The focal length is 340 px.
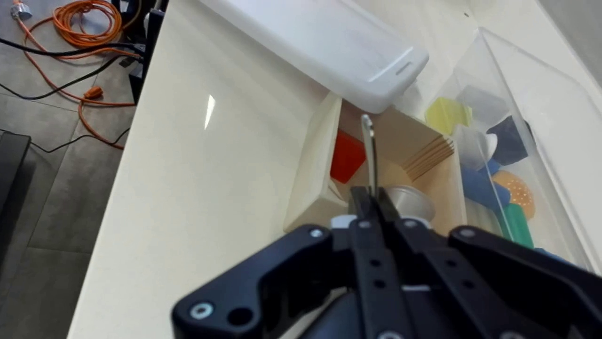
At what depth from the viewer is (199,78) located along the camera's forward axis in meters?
0.310

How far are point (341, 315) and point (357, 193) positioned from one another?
8.0 cm

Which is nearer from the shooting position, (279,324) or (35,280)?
(279,324)

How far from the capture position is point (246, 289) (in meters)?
0.093

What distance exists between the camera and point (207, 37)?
34.0cm

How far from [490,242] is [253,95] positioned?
0.259 meters

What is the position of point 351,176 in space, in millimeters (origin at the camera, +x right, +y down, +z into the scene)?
(44, 5, 316)

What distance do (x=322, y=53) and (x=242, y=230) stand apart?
0.166 m

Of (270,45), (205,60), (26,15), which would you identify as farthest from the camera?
(26,15)

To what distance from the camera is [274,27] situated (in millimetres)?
298

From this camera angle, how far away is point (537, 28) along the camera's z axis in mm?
636

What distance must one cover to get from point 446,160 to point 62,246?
3.369 feet

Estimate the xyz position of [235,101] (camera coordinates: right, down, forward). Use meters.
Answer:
(-0.062, -0.063, 0.316)

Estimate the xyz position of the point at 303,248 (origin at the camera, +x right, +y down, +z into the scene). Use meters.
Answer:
(0.000, 0.025, 0.111)

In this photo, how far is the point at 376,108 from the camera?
0.287m

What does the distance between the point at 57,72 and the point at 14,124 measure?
24.6 cm

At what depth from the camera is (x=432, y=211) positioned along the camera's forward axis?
0.952 feet

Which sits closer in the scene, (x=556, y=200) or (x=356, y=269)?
(x=356, y=269)

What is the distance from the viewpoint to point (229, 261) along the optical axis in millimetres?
240

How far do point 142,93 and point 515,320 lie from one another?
0.283 meters

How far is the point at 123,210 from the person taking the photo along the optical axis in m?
0.226

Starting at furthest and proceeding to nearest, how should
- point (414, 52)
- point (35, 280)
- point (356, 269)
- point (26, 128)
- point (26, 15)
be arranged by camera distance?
point (26, 15)
point (26, 128)
point (35, 280)
point (414, 52)
point (356, 269)
